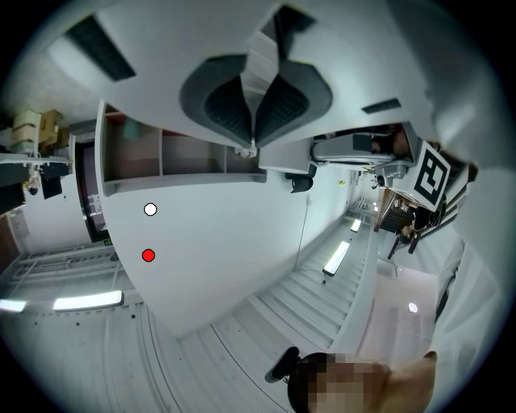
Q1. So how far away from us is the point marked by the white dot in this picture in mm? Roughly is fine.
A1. 526

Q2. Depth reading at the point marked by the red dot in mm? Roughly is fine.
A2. 555

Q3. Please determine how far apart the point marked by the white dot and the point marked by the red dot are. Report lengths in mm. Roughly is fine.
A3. 286

